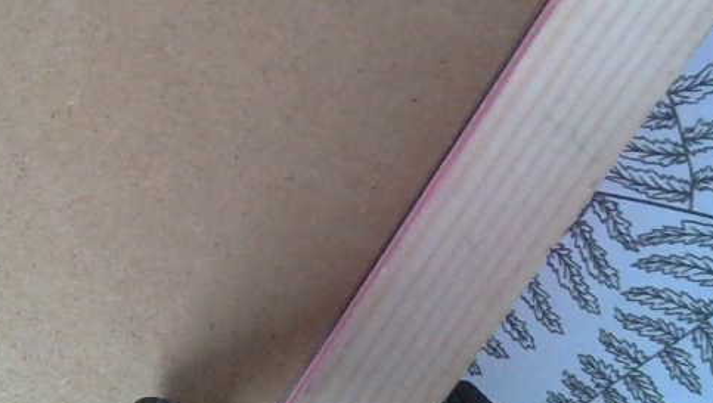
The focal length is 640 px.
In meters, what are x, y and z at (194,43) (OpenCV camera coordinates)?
(-0.024, -0.023, 0.092)

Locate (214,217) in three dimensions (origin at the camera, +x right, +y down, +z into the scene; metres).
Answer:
(-0.022, 0.002, 0.095)

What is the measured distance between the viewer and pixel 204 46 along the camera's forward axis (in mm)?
92

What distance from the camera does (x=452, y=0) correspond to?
0.09 m

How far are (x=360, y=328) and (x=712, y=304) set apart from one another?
5.1 centimetres

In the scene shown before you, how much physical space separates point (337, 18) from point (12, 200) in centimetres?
5.8

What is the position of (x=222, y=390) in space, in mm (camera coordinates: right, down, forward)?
(-21, 30, 98)

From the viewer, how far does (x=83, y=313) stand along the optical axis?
9.7 centimetres

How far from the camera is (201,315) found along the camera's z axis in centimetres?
9.7

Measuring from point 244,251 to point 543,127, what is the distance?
0.150 ft

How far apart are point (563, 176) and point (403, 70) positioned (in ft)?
0.09

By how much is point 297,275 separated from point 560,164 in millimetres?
40

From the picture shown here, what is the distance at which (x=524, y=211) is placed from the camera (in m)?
0.08

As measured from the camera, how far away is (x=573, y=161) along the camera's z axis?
0.272ft

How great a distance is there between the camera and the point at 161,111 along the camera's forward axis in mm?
93

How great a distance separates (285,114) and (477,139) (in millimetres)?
28

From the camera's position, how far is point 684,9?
0.08 metres

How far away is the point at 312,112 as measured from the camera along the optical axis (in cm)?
9.3
